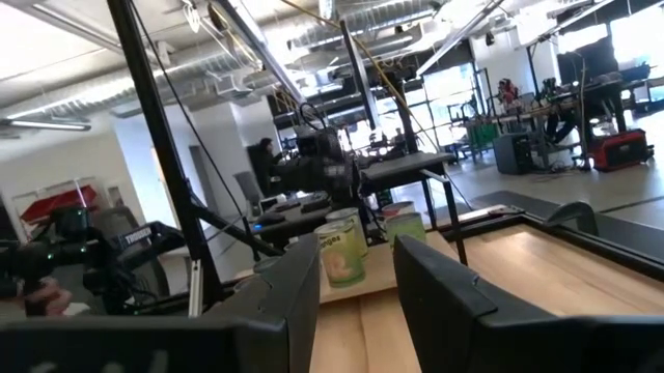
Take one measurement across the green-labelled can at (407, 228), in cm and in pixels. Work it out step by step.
Actual span: about 6.2 cm
Edge pixels: (387, 233), (423, 226)
Apparent span = sqrt((423 - 387)^2 + (233 - 226)^2) = 37 px
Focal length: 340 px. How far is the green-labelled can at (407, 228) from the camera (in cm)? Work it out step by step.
Depth = focal length * actual span / apparent span = 340 * 6.2 / 37 = 57.0 cm
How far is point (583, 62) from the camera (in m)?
3.933
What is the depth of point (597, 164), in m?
3.882
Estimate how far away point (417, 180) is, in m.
1.140
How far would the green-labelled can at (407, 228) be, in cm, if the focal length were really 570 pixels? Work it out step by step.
Depth = focal length * actual span / apparent span = 570 * 6.2 / 37 = 95.5 cm
